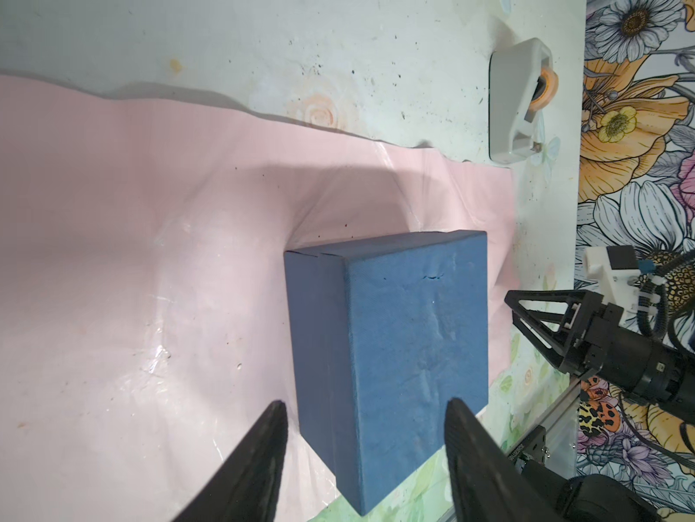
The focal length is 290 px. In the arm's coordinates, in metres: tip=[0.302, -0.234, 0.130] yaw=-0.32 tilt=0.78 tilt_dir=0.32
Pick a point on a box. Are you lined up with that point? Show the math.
Box: at (388, 299)
Spot straight below the gripper: (248, 332)
Gap right in the picture ~ 0.051 m
Gap up in the picture ~ 0.024 m
Picture right, in the arm's axes = (cos(yaw), sin(yaw)) = (cos(-0.32), sin(-0.32)) = (0.949, -0.315)
Picture up, in the arm's axes = (-sin(yaw), cos(yaw)) = (0.315, 0.949)
Move = gap right * picture right + gap up * picture up = 0.051 * (0.949, -0.315) + 0.024 * (0.315, 0.949) = (0.056, 0.007) m
Target = tip + move = (0.302, -0.234) + (0.056, 0.007) = (0.358, -0.227) m
Distance to move = sqrt(0.056**2 + 0.007**2) = 0.056 m
Lined up (within 0.02 m)? 0.056 >= 0.02, so no
